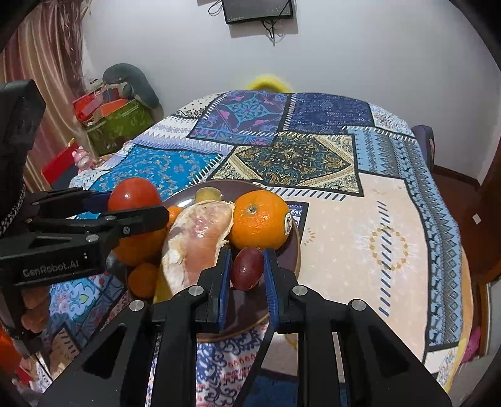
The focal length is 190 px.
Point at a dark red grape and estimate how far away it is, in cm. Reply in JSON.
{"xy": [247, 268], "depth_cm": 11.1}
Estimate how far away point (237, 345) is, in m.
0.137
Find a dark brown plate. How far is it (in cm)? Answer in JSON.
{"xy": [293, 254], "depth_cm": 17.3}
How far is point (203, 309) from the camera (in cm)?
7.0
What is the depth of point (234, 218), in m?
0.173
